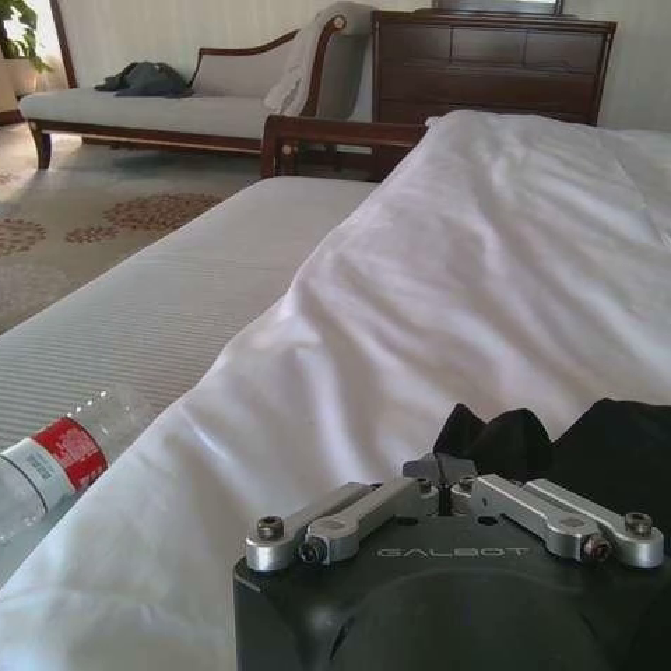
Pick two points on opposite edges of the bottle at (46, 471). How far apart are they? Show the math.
Real size: about 6.0 cm
Opposite edges: (25, 437), (63, 499)
Size in pixels = sqrt((63 - 25)^2 + (499 - 437)^2) = 73 px
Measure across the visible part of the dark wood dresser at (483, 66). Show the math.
Real size: about 114.1 cm
Opposite edges: (373, 66), (605, 67)
Size in pixels = sqrt((605 - 373)^2 + (67 - 66)^2) = 232 px
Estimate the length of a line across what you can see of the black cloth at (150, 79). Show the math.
Real size: about 44.1 cm
Opposite edges: (107, 78), (184, 80)
Size in pixels = sqrt((184 - 107)^2 + (80 - 78)^2) = 77 px
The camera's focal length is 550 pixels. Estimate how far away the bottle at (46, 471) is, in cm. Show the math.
Depth = focal length * real size / size in pixels = 550 * 6.0 / 73 = 45.2 cm
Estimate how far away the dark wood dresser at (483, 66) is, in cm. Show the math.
Depth = focal length * real size / size in pixels = 550 * 114.1 / 232 = 270.5 cm
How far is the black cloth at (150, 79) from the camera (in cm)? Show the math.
Depth = focal length * real size / size in pixels = 550 * 44.1 / 77 = 315.0 cm
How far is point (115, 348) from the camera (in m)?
0.705
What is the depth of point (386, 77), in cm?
282.3
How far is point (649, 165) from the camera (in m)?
0.996
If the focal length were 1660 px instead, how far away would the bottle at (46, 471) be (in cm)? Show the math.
Depth = focal length * real size / size in pixels = 1660 * 6.0 / 73 = 136.4 cm
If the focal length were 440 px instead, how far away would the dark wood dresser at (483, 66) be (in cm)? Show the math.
Depth = focal length * real size / size in pixels = 440 * 114.1 / 232 = 216.4 cm
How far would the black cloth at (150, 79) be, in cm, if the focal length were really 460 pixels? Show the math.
Depth = focal length * real size / size in pixels = 460 * 44.1 / 77 = 263.5 cm
